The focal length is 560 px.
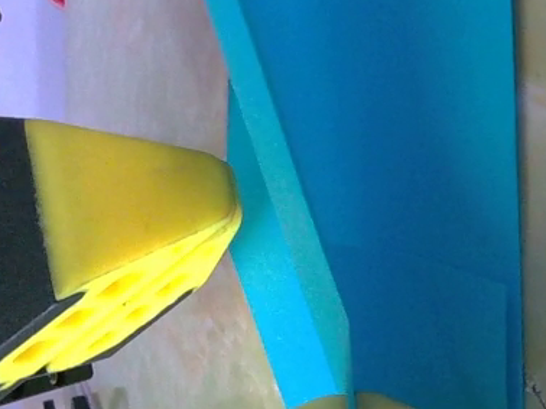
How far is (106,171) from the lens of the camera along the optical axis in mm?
114

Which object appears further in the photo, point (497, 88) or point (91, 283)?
point (91, 283)

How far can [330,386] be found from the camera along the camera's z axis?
0.373ft

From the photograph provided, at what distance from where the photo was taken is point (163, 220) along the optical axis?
11.6 centimetres

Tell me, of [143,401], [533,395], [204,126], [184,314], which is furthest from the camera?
[143,401]

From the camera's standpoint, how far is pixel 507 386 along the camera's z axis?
7.6 centimetres

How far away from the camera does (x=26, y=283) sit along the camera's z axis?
0.356 feet

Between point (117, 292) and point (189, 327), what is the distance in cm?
9.8

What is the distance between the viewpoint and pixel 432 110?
84mm

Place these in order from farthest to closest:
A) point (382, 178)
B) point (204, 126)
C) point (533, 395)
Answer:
point (204, 126) → point (382, 178) → point (533, 395)

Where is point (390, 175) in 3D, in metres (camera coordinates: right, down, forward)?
(0.020, -0.005, 0.093)

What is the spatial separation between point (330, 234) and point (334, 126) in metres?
0.021

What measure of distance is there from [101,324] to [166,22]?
0.458ft

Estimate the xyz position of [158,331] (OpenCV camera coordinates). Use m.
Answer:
(-0.051, 0.057, 0.260)

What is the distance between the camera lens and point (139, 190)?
0.380ft

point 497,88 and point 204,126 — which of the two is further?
point 204,126

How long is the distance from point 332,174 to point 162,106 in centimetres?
15.0

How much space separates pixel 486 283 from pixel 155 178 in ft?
0.227

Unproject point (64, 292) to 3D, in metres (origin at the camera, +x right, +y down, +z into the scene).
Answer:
(-0.037, 0.016, 0.106)

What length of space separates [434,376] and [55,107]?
0.615 meters

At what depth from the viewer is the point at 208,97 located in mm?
188

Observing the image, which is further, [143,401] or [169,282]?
[143,401]

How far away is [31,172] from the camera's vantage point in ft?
0.364
